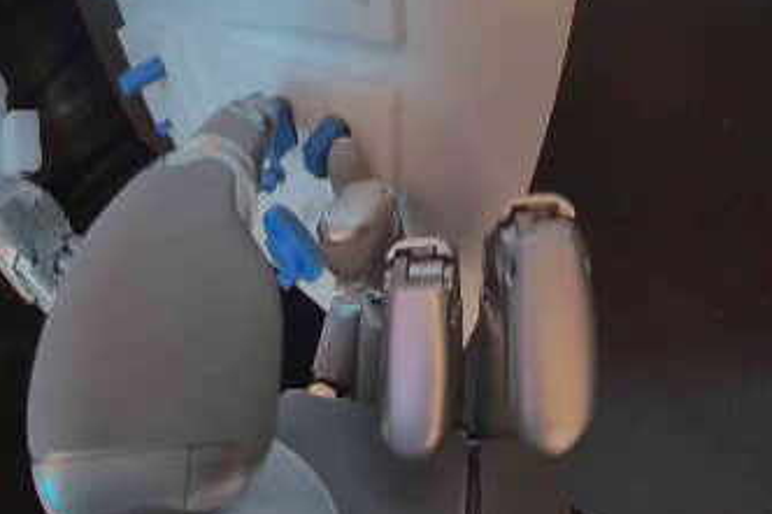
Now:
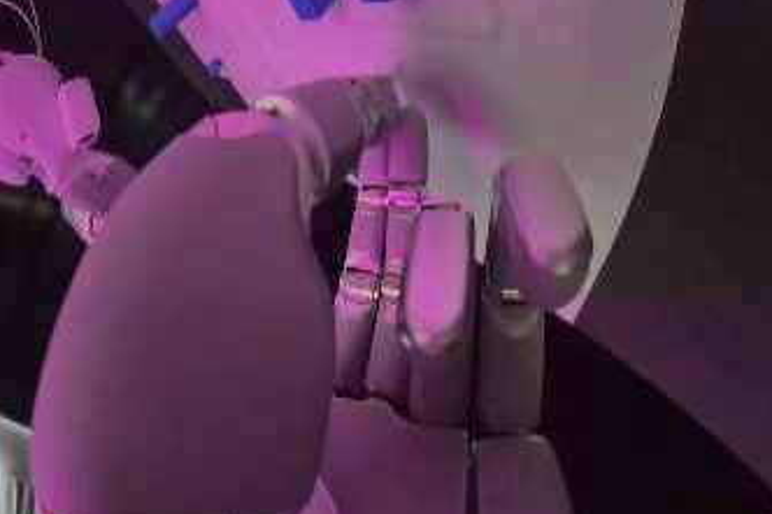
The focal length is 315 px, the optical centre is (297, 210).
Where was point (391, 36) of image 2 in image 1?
[324, 185]
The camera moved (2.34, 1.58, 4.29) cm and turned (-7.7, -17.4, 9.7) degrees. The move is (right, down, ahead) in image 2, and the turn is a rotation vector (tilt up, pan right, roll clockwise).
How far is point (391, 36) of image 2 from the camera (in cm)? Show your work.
In image 1: (324, 185)
Lens distortion: too large to triangulate
Estimated depth ~ 11.4 cm
